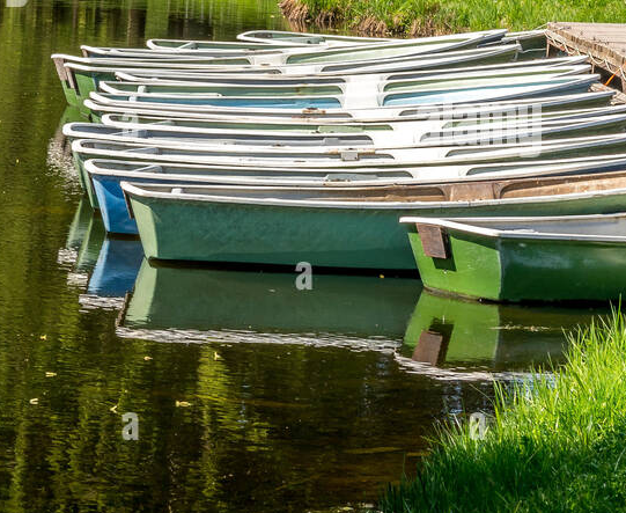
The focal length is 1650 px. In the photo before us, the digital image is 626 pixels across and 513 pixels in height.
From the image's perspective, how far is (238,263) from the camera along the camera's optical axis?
1267 cm

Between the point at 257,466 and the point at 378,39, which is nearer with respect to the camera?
the point at 257,466

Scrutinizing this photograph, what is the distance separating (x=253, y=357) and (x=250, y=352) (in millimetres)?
109

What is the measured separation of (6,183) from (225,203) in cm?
378

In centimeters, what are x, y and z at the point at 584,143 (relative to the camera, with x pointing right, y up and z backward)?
(223, 93, -1342)

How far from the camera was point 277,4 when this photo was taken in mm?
28475

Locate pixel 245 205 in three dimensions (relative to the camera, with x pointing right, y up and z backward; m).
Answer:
(-0.49, 0.38, -12.29)

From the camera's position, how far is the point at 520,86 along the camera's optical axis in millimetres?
16192

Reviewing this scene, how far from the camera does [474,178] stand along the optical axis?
1245cm

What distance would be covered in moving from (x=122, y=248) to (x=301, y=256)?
1.73 meters

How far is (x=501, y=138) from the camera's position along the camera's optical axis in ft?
46.0

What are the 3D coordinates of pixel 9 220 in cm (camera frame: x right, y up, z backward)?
(-252, 31, -1407)

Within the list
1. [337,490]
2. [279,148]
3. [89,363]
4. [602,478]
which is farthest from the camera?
[279,148]

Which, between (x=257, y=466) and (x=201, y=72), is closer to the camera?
(x=257, y=466)

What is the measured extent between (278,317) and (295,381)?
1.54 m

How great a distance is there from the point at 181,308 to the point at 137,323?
0.48 meters

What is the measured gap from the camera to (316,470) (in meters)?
8.43

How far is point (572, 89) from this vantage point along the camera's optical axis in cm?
1589

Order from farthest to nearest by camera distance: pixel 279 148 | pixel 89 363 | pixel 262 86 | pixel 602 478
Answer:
pixel 262 86, pixel 279 148, pixel 89 363, pixel 602 478

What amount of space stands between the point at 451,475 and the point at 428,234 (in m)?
4.16

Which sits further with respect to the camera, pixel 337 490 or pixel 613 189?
pixel 613 189

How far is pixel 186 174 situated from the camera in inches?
521

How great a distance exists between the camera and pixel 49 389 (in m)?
9.92
